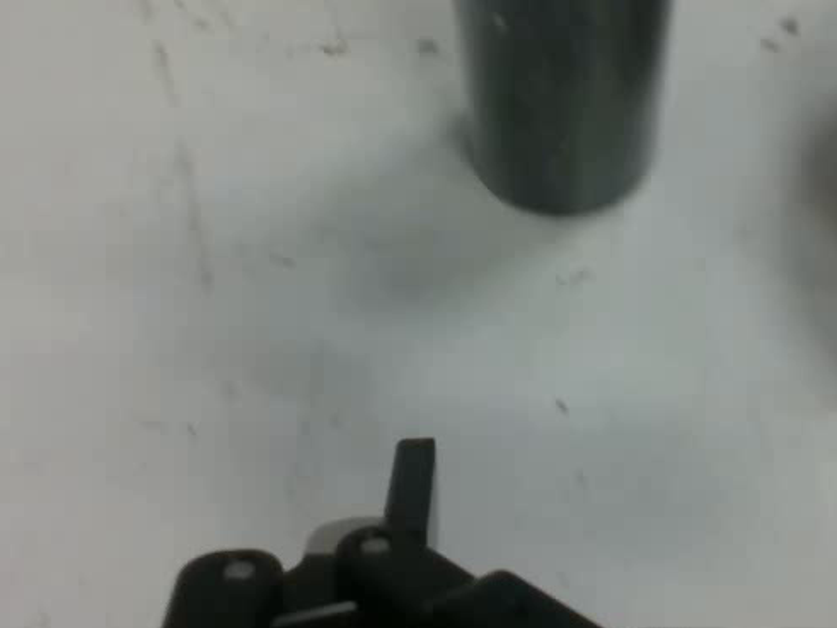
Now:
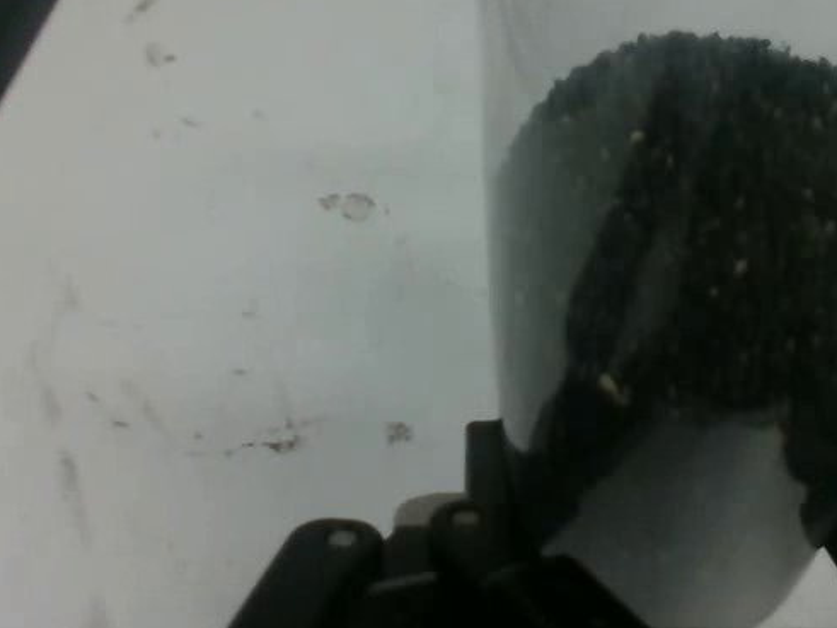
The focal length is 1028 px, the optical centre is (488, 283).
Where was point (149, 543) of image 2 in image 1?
[225, 110]
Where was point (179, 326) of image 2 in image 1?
out of view
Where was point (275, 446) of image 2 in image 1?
[327, 50]
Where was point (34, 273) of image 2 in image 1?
out of view
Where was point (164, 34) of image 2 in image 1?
out of view
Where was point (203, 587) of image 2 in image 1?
[267, 142]
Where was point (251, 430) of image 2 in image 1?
[308, 38]
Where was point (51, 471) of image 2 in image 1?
[147, 54]
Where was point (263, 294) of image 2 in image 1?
out of view
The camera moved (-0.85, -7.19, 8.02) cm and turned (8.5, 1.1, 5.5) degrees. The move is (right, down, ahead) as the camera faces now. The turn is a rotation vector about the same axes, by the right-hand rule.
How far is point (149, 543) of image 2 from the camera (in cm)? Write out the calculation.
Same point in image 1: (225, 110)
Lens distortion: small
Without the rotation = (225, 110) rotated by (-8.5, -1.1, -5.5) degrees = (199, 290)
Parallax in y = 290 − 543 = -253 px
Pixels from centre = 290 − 283 = 7 px
Depth = (focal length × move down − pixels from centre × move ahead) / parallax = (1028 × (-7.19) − 7 × 8.02) / (-253) = (-7391.32 − 56.14) / (-253) = -7447.46 / (-253) = 29.4 cm
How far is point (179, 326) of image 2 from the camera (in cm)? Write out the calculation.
Same point in image 1: out of view, so can't triangulate
Depth ≈ 34.2 cm
